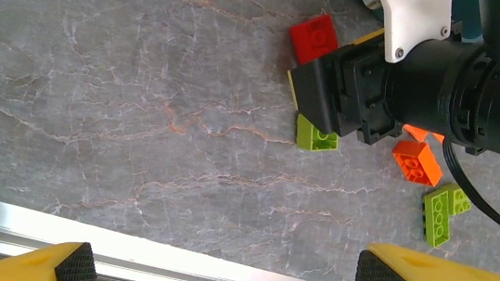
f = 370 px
**Question:** Turned a quarter turn counterclockwise, would the red lego near (314, 38) sit above the orange lego near (417, 162) in the picture?
**Answer:** no

**Question:** Which side of the red lego near (314, 38), left or right, should a spoon go if it must sit between the red lego near (314, 38) and the orange lego near (417, 162) in the picture?
**Answer:** right

**Question:** Would the orange lego near (417, 162) have a bigger row number than the red lego near (314, 38) in an image array where row 0 is the top?
**Answer:** yes

